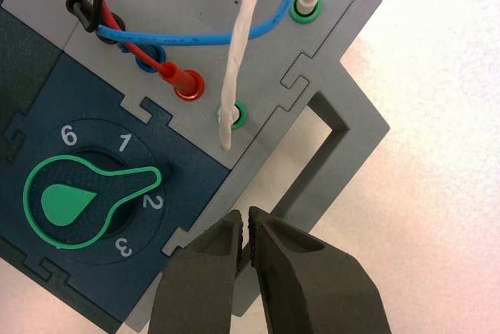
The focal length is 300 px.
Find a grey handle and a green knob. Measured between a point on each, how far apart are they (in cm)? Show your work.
Grey handle: pixel (346, 133), depth ≈ 13.3 cm
Green knob: pixel (74, 202), depth ≈ 12.5 cm
Offset across the image ≈ 12.3 cm
Depth offset = 13.3 - 12.5 = 0.8 cm
Total distance = √(offset across the image² + depth offset²) = √(12.3² + 0.8²) = 12.3 cm
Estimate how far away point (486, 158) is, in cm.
21.1
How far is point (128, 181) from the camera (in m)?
0.123
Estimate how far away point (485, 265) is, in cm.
21.9
